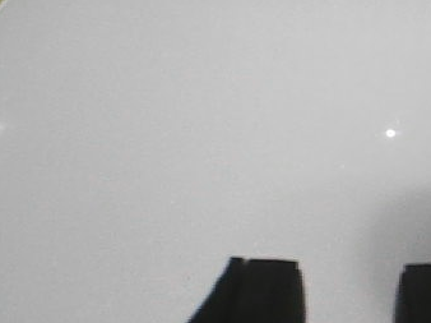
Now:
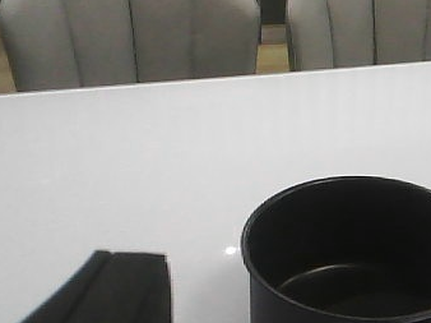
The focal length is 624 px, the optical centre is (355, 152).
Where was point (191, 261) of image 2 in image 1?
[381, 180]
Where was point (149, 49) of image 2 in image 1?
out of view
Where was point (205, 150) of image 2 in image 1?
[407, 57]
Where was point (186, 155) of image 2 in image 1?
[387, 59]
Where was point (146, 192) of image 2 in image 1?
[343, 93]
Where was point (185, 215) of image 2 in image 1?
[379, 127]
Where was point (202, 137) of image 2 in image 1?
[404, 42]
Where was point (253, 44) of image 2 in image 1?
out of view
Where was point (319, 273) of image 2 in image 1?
out of view
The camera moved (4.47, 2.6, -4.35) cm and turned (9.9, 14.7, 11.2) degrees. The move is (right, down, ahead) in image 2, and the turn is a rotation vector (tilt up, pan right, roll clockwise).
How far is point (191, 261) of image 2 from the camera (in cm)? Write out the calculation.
In image 1: (381, 180)
Lens distortion: small
With the camera's turn undone = (381, 180) rotated by (-9.9, -14.7, -11.2) degrees = (234, 302)
Disparity in x = 234 - 191 = 43 px
Pixels from centre = 234 - 355 = -121 px
Depth = (focal length × move right - pixels from centre × move ahead) / disparity = (624 × 4.47 - (-121) × (-4.35)) / 43 = (2789.28 - 526.35) / 43 = 2262.93 / 43 = 52.6 cm
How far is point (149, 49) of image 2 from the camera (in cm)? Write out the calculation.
In image 1: out of view, so can't triangulate
Estimated depth ≈ 131.7 cm
